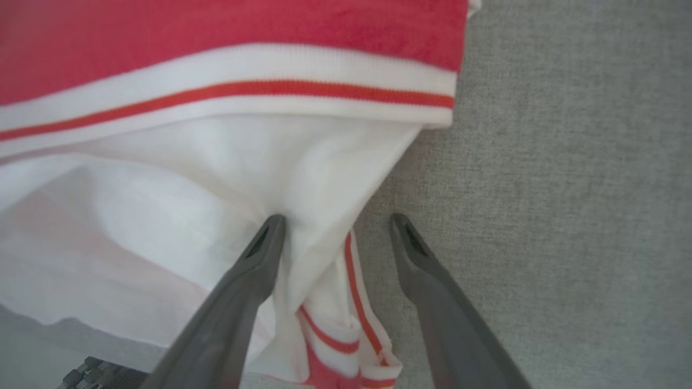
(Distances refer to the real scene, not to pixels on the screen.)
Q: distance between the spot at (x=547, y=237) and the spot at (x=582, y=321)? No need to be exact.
0.04 m
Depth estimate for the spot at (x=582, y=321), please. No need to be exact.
0.09 m
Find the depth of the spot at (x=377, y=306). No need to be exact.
0.11 m
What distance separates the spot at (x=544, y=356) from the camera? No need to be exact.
0.10 m
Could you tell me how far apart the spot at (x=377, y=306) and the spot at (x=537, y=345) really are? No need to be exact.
0.06 m
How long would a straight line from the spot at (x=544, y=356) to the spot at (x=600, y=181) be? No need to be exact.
0.07 m
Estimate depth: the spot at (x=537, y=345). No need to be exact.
0.10 m
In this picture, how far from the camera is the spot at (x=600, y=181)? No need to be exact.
0.09 m
